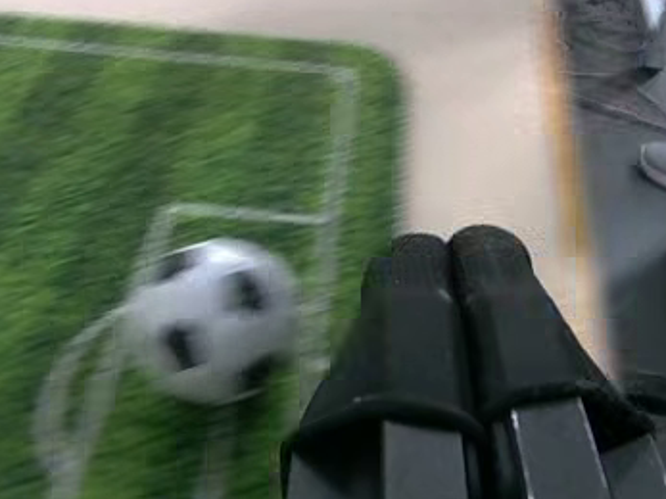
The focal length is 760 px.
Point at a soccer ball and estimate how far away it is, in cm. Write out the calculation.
Location: (210, 317)
Edge pixels: (123, 321), (294, 321)
Size in the image = 294 − 123 = 171 px
Real size ≈ 2.5 cm
Distance from the camera = focal length × real size / size in the image = 760 × 2.5 / 171 = 11.1 cm
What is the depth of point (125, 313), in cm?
13.0
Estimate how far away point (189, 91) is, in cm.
17.7
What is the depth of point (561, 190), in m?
0.159
